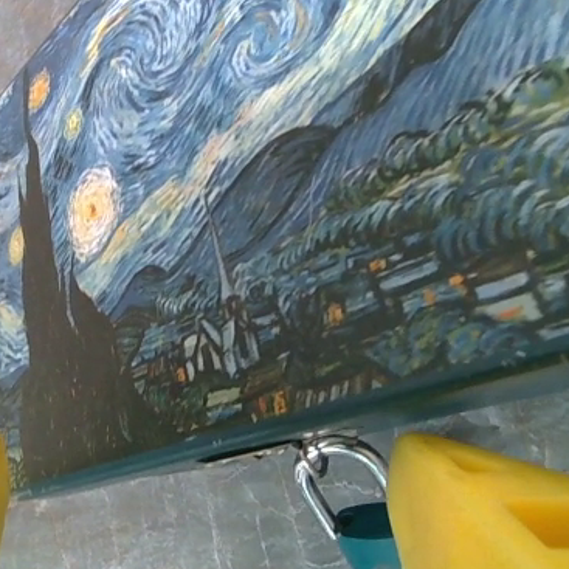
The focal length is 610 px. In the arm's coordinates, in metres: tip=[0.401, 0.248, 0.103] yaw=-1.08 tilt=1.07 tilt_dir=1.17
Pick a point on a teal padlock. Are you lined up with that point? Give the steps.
Teal padlock: at (362, 526)
Going straight down, the gripper lands at: (245, 459)
Error right in the picture ≈ -0.012 m (as if seen from straight overhead; perspective puts the point's pixel right of the landing spot)
Error up in the picture ≈ -0.016 m
Picture right, in the arm's axes = (cos(yaw), sin(yaw)) = (cos(-1.08), sin(-1.08)) = (0.471, -0.882)
Picture up, in the arm's axes = (-sin(yaw), cos(yaw)) = (0.882, 0.471)
Move = error right × picture right + error up × picture up = -0.012 × (0.471, -0.882) + (-0.016) × (0.882, 0.471) = (-0.020, 0.003) m
New position = tip + move = (0.401, 0.248) + (-0.020, 0.003) = (0.381, 0.251) m
Length of the move = √((-0.020)² + 0.003²) = 0.02022 m
Lined up (within 0.02 m)? 0.02022 ≥ 0.02, so no
